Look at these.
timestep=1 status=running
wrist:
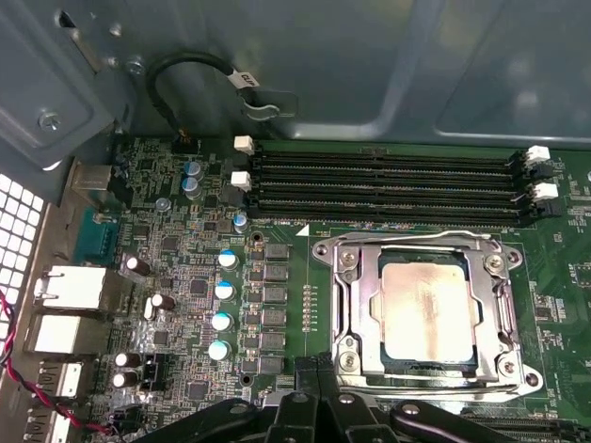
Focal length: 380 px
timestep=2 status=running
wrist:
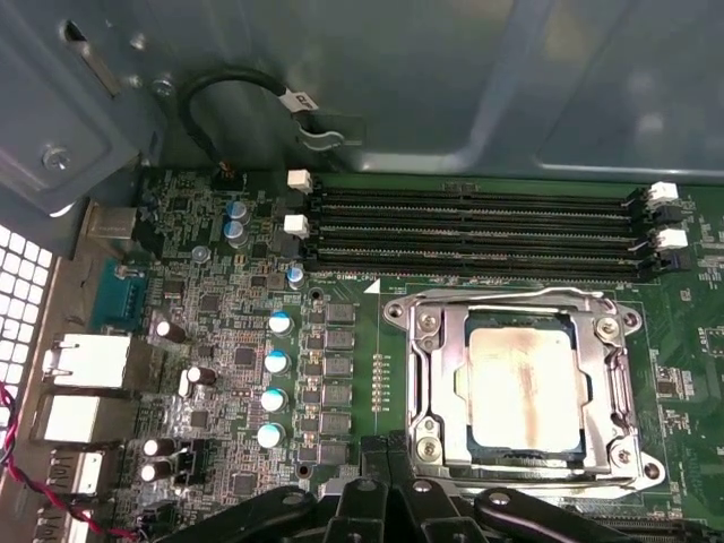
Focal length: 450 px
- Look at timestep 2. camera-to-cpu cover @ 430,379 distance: 16.7 cm
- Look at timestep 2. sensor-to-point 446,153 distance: 19.1 cm
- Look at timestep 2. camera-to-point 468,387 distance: 16.4 cm
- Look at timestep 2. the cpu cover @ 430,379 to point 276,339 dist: 6.1 cm
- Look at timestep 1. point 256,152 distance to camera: 19.3 cm
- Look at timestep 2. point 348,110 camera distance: 16.6 cm
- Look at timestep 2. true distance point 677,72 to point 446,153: 8.2 cm
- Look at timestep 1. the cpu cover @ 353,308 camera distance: 16.8 cm
